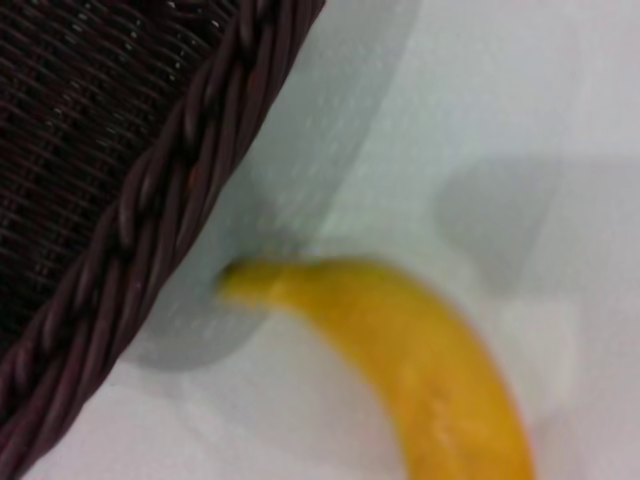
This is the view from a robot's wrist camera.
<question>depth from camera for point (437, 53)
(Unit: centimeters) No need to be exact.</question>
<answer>Close to 23 centimeters.</answer>
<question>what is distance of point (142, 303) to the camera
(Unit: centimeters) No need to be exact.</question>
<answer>Approximately 10 centimeters.</answer>
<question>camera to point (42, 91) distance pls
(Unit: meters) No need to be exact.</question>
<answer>Roughly 0.22 meters.</answer>
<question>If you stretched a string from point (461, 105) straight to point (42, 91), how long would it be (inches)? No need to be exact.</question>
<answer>Best guess: 6 inches.</answer>
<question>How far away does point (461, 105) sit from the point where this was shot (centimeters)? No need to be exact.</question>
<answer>Around 23 centimeters.</answer>
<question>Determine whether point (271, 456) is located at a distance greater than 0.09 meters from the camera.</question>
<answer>yep</answer>
